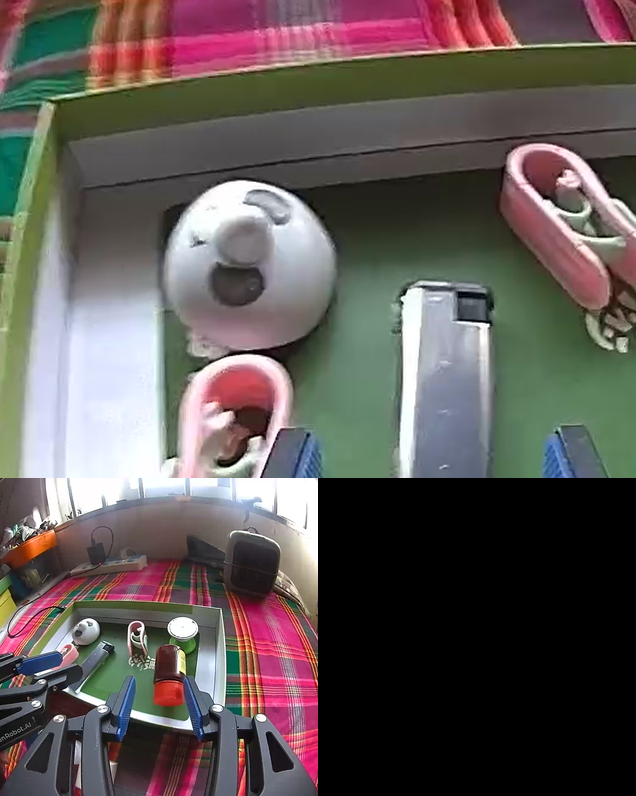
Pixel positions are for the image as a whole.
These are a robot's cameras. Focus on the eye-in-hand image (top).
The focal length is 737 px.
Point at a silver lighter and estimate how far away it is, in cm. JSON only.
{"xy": [447, 392], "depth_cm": 15.9}
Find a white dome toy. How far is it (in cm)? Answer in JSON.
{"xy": [250, 267], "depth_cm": 16.5}
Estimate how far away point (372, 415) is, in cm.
16.5
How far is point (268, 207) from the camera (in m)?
0.176
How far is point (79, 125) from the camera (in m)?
0.185
